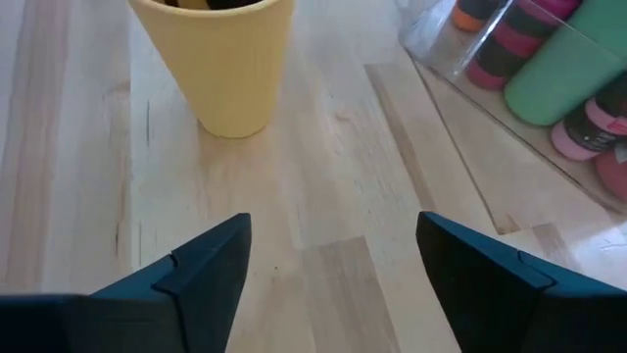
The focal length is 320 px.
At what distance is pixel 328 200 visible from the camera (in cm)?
20.5

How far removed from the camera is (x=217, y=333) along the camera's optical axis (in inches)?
3.03

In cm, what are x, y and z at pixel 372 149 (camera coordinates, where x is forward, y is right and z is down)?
(22.6, 4.3, -1.8)

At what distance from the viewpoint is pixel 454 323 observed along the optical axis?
0.088 meters

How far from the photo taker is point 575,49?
0.194 meters

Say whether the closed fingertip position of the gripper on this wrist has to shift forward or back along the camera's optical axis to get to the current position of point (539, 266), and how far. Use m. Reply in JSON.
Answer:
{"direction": "back", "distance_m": 0.040}

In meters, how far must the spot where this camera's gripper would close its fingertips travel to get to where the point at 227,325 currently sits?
0.046

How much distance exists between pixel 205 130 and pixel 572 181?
10.46 inches

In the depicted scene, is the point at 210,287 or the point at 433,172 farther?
the point at 433,172

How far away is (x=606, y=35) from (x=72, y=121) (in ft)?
1.088

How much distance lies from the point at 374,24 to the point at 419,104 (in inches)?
3.63

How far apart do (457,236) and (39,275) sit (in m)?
0.206

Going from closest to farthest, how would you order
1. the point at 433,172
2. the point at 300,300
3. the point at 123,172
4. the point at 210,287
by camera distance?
the point at 210,287 → the point at 300,300 → the point at 123,172 → the point at 433,172

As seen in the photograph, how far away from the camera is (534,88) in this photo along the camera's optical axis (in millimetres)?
226

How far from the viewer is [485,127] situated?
9.62 inches

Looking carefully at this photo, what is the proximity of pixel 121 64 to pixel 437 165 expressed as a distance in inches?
9.57

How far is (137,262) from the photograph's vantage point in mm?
177

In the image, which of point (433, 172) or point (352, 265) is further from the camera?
point (433, 172)

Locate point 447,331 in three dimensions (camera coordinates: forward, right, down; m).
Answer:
(0.177, 0.075, 0.087)

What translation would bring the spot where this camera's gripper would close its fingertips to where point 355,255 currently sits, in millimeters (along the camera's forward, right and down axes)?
(82, 15, 29)

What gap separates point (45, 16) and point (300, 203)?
0.253 m

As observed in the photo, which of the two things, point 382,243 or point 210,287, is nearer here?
point 210,287

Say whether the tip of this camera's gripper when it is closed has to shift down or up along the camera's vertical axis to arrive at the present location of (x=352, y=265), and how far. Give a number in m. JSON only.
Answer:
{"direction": "down", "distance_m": 0.034}

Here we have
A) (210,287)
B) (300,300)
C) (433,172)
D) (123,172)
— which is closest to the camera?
(210,287)

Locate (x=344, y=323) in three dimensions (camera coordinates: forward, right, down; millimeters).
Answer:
(174, 18, 81)

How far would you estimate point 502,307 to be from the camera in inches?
2.71

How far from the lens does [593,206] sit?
223 millimetres
